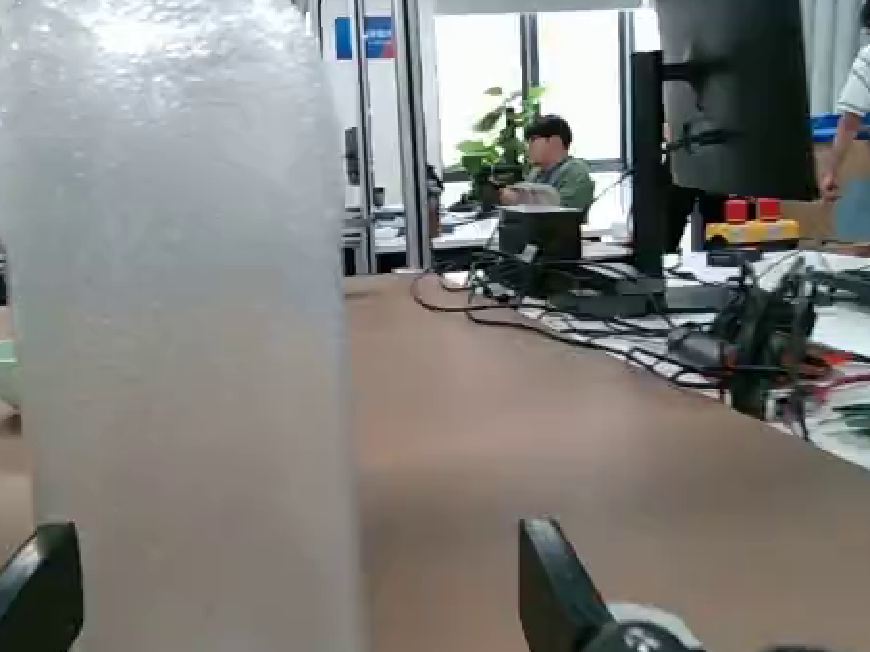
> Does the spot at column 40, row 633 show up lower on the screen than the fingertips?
yes
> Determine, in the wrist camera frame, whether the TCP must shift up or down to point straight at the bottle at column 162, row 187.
up
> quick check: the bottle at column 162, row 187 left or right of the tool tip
left
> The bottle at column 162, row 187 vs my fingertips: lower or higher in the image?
higher
